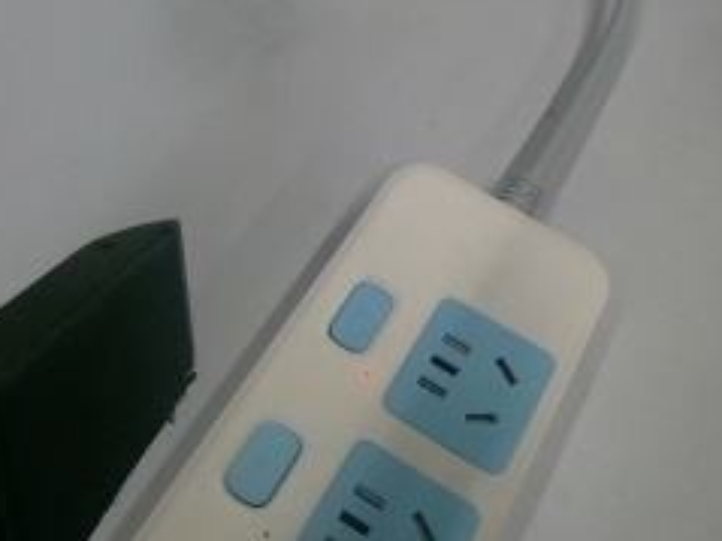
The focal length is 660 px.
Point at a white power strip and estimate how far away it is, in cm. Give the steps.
Location: (361, 466)
Edge pixels: (271, 347), (508, 515)
Span in pixels = √((508 − 271)² + (515 − 347)²) = 291 px
True span ≈ 7.1 cm
Depth = focal length × true span ÷ span in pixels = 660 × 7.1 ÷ 291 = 16.1 cm
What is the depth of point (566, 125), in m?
0.24
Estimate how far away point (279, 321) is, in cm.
19.9
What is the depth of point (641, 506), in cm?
18.5
